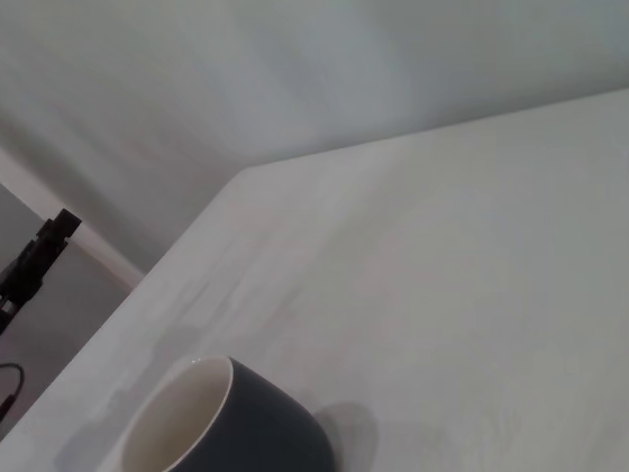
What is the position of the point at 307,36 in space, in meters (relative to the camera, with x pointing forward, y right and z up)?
(0.642, -0.007, 0.187)

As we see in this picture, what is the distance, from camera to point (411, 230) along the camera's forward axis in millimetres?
531

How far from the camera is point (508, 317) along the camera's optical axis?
0.396 m

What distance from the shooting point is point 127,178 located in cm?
114.2

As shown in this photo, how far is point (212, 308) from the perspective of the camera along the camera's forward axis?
2.208 ft

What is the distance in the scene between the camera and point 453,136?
0.595 metres

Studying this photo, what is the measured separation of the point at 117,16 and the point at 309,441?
1.927ft

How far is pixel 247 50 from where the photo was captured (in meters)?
0.708

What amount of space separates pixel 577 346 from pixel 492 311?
0.216 ft

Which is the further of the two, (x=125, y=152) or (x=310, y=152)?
(x=125, y=152)

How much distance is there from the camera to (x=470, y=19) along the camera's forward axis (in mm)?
524

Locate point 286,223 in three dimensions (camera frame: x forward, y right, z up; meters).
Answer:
(0.701, -0.028, 0.013)

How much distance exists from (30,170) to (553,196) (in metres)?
1.195

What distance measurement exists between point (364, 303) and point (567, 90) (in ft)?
0.744

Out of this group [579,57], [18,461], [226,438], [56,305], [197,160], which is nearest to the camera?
[226,438]

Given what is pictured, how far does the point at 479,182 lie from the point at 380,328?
140 mm

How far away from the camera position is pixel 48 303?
1.576 metres

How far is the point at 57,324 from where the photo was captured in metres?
1.594

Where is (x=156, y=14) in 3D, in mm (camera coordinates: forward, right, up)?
(745, -170, 240)

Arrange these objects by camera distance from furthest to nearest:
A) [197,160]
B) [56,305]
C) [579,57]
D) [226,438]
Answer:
[56,305], [197,160], [579,57], [226,438]

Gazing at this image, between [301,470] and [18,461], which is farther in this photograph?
[18,461]

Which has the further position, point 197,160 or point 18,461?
point 197,160

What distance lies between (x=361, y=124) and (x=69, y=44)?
444 millimetres
